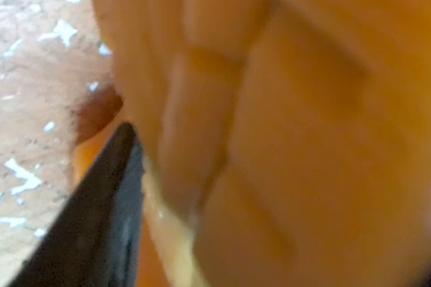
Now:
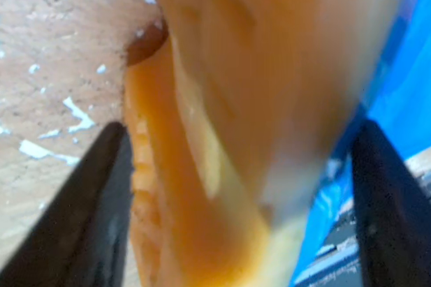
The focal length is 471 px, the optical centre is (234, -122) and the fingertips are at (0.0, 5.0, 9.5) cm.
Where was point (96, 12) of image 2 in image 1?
[43, 68]
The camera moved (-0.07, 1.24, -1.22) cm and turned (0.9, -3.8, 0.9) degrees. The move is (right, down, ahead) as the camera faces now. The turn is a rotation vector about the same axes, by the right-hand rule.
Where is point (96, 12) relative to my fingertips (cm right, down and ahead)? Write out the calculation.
Match in image 1: (43, 68)
Lens distortion: small
Corrected for the turn = (43, 68) rotated by (-0.9, 3.8, -0.9) degrees = (80, 75)
Disparity in y = 75 − 12 = 63 px
Pixels from centre = 75 − (-122) = 197 px
Depth = (focal length × move down − pixels from centre × move ahead) ÷ disparity = (471 × 1.24 − 197 × (-1.22)) ÷ 63 = (584.04 − (-240.34)) ÷ 63 = 824.38 ÷ 63 = 13.1 cm
Right of the camera ≈ -3.8 cm
Down from the camera ≈ 3.5 cm
From the fingertips = (right, down, depth) − fingertips = (-3.8, 3.5, 13.1) − (0.0, 5.0, 9.5) = (-3.8, -1.5, 3.6) cm
Between the fingers? no
